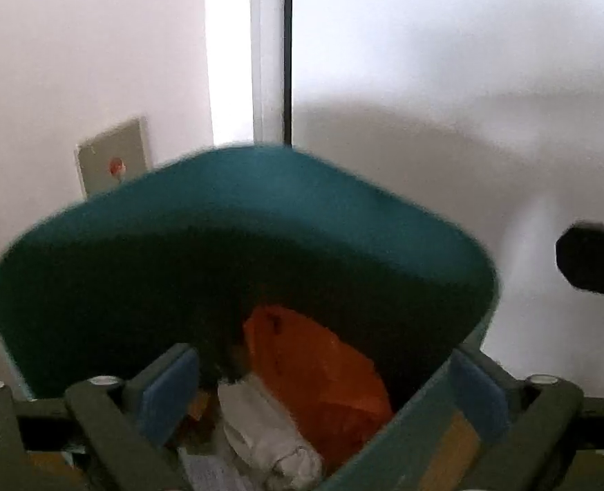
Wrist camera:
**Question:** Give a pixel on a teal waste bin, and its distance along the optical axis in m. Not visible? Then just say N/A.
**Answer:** (248, 225), 0.392 metres

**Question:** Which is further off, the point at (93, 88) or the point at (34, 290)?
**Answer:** point at (93, 88)

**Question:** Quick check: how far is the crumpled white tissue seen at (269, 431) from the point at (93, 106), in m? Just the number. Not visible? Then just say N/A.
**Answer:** 0.354

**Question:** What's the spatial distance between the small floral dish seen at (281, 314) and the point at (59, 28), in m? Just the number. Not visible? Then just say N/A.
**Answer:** N/A

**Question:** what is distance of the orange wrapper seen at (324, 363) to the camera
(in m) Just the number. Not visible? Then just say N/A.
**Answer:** 0.389

